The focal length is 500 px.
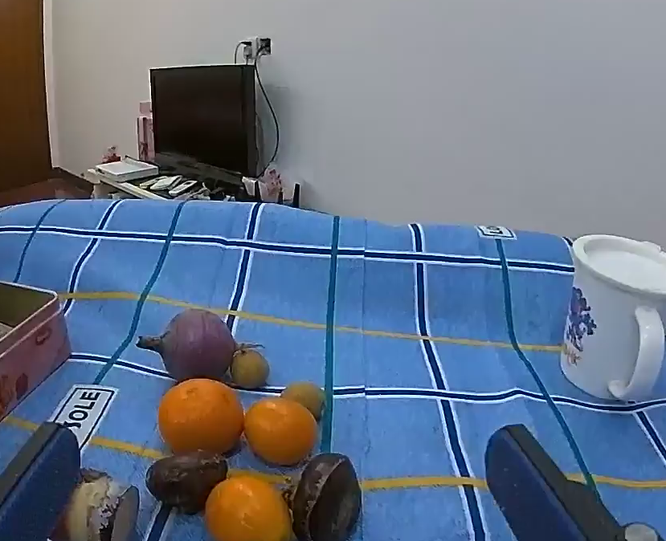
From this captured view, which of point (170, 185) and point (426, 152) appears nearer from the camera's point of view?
point (426, 152)

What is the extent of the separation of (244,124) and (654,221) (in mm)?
1434

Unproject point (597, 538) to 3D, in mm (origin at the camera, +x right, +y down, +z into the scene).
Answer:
(47, 45, 67)

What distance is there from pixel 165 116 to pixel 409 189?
128.8cm

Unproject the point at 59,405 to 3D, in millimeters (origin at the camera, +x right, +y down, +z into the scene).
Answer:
(-175, 87, 274)

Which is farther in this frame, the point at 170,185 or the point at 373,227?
the point at 170,185

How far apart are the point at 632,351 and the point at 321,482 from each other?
0.233 m

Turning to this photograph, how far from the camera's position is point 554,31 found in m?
1.076

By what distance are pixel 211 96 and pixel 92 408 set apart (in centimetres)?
183.8

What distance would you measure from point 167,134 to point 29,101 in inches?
98.83

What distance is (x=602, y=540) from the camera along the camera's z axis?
0.217 ft

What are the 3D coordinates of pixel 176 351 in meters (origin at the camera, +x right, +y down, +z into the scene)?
(-0.097, 0.051, 0.294)

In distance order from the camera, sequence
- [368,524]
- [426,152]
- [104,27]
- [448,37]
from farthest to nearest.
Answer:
1. [104,27]
2. [426,152]
3. [448,37]
4. [368,524]

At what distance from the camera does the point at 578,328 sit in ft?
1.057

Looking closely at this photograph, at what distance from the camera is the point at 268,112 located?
1.861m

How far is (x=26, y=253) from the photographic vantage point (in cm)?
42.8

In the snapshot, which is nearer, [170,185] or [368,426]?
[368,426]

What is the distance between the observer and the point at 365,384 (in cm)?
32.0

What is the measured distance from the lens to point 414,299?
16.15 inches

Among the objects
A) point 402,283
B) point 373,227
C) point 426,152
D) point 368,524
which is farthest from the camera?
point 426,152

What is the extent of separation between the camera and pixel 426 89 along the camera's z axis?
139.1 centimetres

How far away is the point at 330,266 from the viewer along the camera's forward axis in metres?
0.425

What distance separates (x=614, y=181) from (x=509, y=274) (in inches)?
35.40
